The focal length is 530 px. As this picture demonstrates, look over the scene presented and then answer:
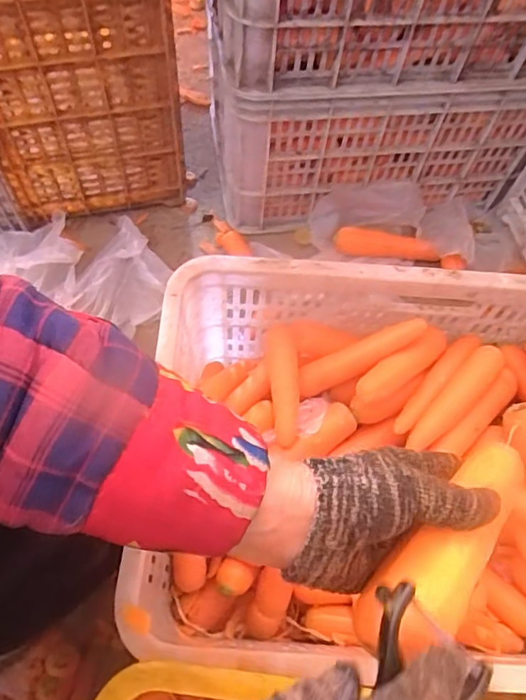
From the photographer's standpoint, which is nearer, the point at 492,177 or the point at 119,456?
the point at 119,456

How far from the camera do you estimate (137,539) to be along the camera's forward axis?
264mm

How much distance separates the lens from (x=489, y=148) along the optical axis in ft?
2.740

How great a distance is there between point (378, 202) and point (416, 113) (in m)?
0.158

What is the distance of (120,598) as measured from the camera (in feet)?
1.257

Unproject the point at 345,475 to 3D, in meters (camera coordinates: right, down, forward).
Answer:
(0.042, 0.064, 0.272)

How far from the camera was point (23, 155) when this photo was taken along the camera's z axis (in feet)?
2.482

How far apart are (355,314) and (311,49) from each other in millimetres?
326

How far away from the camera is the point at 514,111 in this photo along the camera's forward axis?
2.528 ft

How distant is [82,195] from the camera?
849mm

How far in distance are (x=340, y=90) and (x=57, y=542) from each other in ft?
2.159

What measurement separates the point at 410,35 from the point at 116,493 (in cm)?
64.8

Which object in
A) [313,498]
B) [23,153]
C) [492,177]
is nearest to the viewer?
[313,498]

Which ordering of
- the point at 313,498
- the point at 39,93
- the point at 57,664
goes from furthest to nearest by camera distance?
the point at 39,93
the point at 57,664
the point at 313,498

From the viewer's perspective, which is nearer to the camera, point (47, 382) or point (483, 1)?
point (47, 382)

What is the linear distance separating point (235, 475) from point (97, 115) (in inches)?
25.26

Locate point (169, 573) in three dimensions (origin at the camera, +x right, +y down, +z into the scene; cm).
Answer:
(-9.4, 22.5, 53.6)

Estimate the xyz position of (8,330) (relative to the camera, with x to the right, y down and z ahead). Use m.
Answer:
(-0.116, -0.009, 0.244)

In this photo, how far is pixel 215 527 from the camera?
258 mm

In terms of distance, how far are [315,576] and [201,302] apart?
0.359 m

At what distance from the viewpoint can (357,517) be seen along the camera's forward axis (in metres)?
0.264

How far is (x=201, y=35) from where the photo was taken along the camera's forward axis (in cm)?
112.0

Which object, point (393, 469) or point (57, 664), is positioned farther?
point (57, 664)
